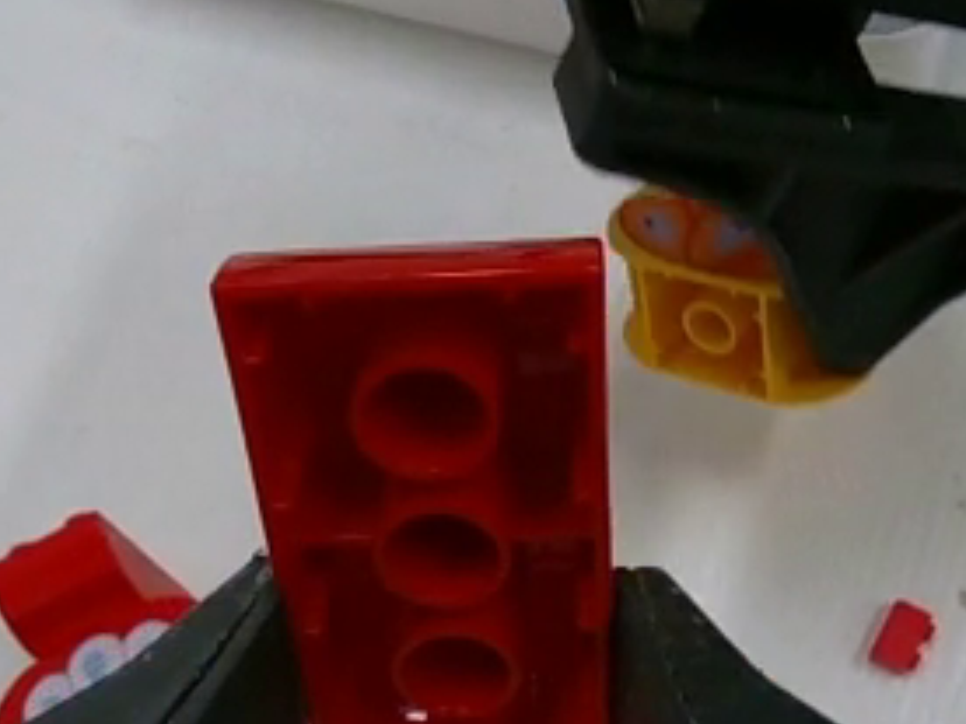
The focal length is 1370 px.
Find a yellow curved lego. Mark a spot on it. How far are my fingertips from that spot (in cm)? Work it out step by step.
Where the fingertips would meet: at (453, 591), depth ~ 14.9 cm
Yellow curved lego: at (712, 316), depth ~ 30.9 cm
Forward = object depth - fingertip depth = 30.9 - 14.9 = 16.0 cm
Right of the fingertips ~ 5.2 cm
Down from the fingertips ~ -4.5 cm
Total distance = sqrt(forward**2 + right**2 + down**2) = sqrt(16.0**2 + 5.2**2 + (-4.5)**2) = 17.4 cm
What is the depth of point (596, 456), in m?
0.120
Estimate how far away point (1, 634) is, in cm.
38.6
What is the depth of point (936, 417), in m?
0.351
